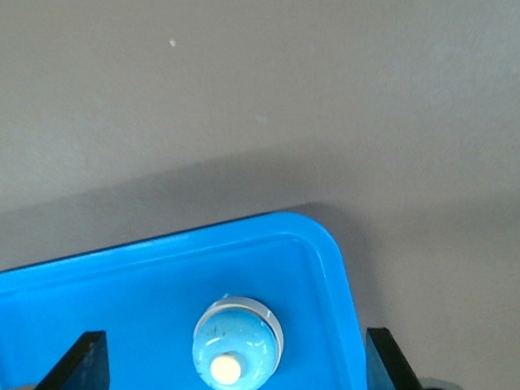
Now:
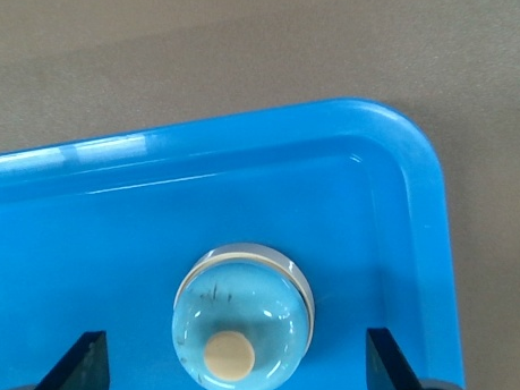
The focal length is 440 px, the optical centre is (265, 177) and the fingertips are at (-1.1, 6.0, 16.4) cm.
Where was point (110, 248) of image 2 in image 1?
[150, 304]
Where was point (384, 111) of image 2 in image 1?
[307, 219]
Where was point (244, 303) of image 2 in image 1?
[233, 336]
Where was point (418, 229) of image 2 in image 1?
[332, 291]
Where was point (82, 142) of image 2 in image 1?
[129, 245]
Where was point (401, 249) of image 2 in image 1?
[327, 301]
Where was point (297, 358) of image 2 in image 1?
[270, 368]
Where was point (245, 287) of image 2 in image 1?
[233, 326]
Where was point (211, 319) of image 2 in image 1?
[214, 347]
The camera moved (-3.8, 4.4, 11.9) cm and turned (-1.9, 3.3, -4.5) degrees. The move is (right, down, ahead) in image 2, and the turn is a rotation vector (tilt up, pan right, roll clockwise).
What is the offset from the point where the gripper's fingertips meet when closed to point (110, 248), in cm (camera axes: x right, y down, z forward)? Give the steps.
Match in image 1: (150, 304)
Lens distortion: small
With the camera's turn undone = (150, 304) rotated by (1.9, -3.3, 4.5) degrees = (114, 280)
Parallax in y = 280 - 248 = 32 px
Pixels from centre = 280 - 177 = 103 px
Depth = (focal length * move down - pixels from centre * move ahead) / parallax = (440 * 4.4 - 103 * 11.9) / 32 = (1936 - 1225.7) / 32 = 710.3 / 32 = 22.2 cm
Right of the camera = (x - centre x) * depth / focal length = (110 - 265) * 22.2 / 440 = -7.8 cm
Down from the camera = (y - centre y) * depth / focal length = (248 - 177) * 22.2 / 440 = 3.6 cm
From the fingertips = (right, down, depth) - fingertips = (-7.8, 3.6, 22.2) - (-1.1, 6.0, 16.4) = (-6.7, -2.4, 5.8) cm
Between the fingers? no
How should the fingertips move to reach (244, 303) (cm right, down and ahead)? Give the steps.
Match in image 1: (233, 336)
Lens distortion: small
With the camera's turn undone = (233, 336) rotated by (1.9, -3.3, 4.5) degrees = (196, 317)
Parallax in x = 196 - 244 = -48 px
Pixels from centre = 196 - 265 = -69 px
Depth = (focal length * move right - pixels from centre * move ahead) / parallax = (440 * (-3.8) - (-69) * 11.9) / (-48) = (-1672 - (-821.1)) / (-48) = -850.9 / (-48) = 17.7 cm
Right of the camera = (x - centre x) * depth / focal length = (244 - 265) * 17.7 / 440 = -0.8 cm
Down from the camera = (y - centre y) * depth / focal length = (303 - 177) * 17.7 / 440 = 5.1 cm
From the fingertips = (right, down, depth) - fingertips = (-0.8, 5.1, 17.7) - (-1.1, 6.0, 16.4) = (0.3, -0.9, 1.3) cm
Between the fingers? maybe
